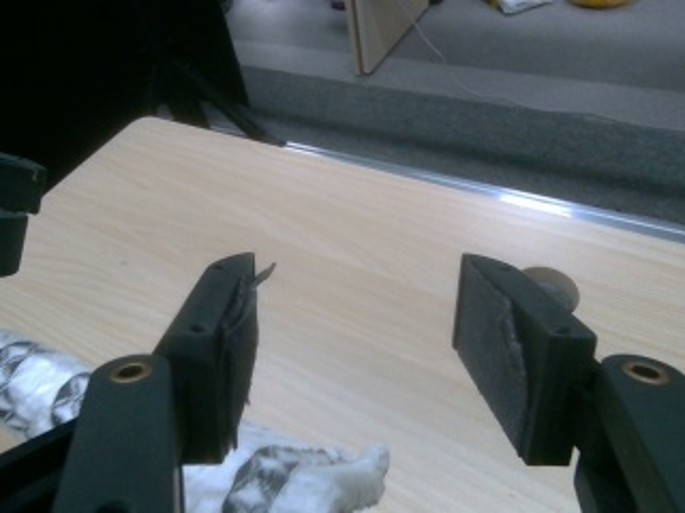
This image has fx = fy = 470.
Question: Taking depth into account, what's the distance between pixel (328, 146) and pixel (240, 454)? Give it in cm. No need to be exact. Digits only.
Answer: 147

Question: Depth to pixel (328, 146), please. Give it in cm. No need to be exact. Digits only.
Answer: 153

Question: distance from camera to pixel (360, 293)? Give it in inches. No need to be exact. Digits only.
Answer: 15

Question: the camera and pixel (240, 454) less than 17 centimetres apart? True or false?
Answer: true

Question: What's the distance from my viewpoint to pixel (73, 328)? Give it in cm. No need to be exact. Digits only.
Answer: 40

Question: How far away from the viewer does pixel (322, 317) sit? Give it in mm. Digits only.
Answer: 375

